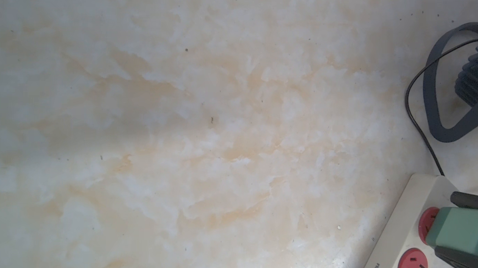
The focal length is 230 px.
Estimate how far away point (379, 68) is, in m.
0.24
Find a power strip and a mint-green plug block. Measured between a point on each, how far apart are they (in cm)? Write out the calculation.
Power strip: pixel (399, 259), depth ≈ 22.3 cm
Mint-green plug block: pixel (459, 230), depth ≈ 19.7 cm
Gap across the image ≈ 4.9 cm
Depth gap = 22.3 − 19.7 = 2.6 cm
Straight-line distance = √(gap across the image² + depth gap²) = √(4.9² + 2.6²) = 5.5 cm
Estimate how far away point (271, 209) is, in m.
0.21
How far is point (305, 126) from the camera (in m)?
0.22
